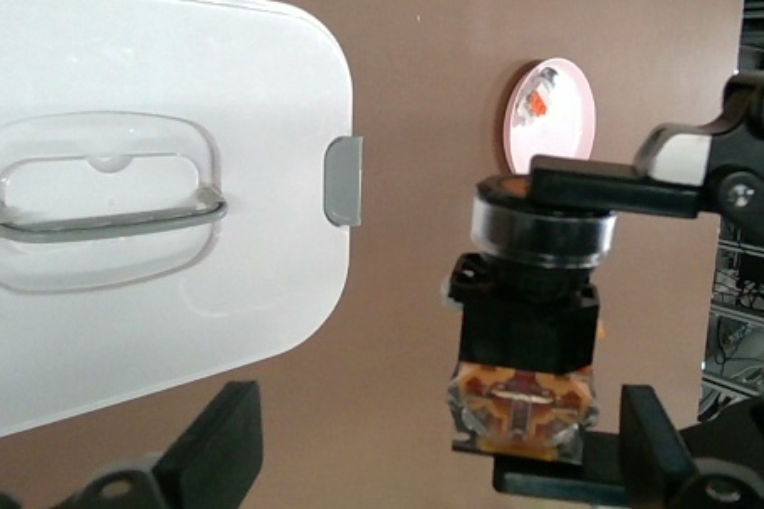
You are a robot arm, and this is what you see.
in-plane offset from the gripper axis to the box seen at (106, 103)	Left by 18.9 centimetres, up by 8.5 centimetres.
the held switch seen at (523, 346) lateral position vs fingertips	Right by 2.0 centimetres.
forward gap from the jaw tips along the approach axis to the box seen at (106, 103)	18.7 centimetres.
